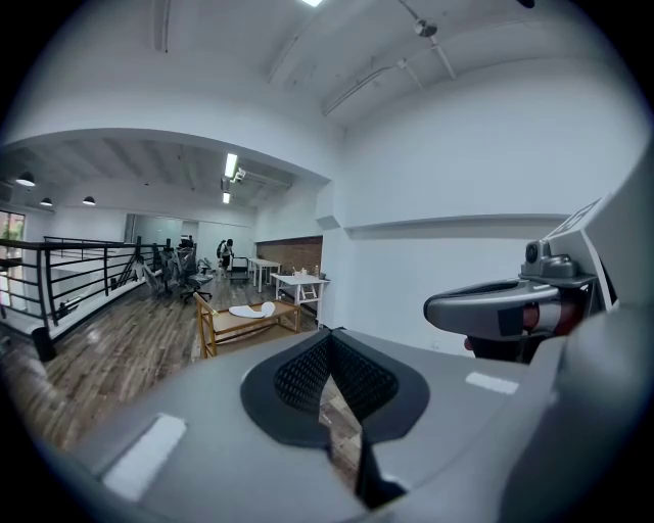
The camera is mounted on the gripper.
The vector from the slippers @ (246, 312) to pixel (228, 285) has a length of 386 centimeters.
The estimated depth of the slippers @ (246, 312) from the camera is 92 centimeters.
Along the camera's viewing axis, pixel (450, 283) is 111 centimeters out.
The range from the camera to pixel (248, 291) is 370 centimeters.
